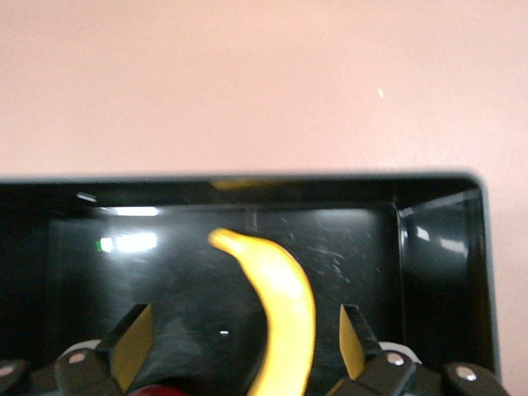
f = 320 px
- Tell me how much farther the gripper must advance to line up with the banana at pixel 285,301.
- Approx. 6.7 cm.
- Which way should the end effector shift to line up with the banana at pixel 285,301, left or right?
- Hmm, right.
